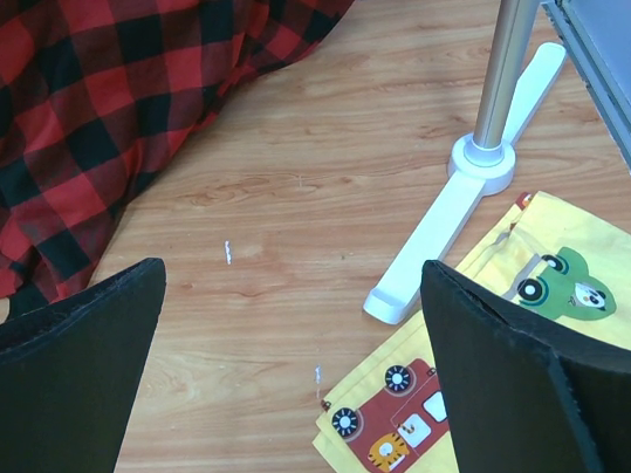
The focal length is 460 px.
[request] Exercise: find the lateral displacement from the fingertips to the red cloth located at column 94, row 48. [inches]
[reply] left by 7.2 inches
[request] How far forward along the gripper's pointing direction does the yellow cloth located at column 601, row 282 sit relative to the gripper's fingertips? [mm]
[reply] about 100 millimeters
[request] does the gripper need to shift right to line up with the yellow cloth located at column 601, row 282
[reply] yes
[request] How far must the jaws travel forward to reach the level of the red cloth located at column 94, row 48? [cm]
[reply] about 28.2 centimeters
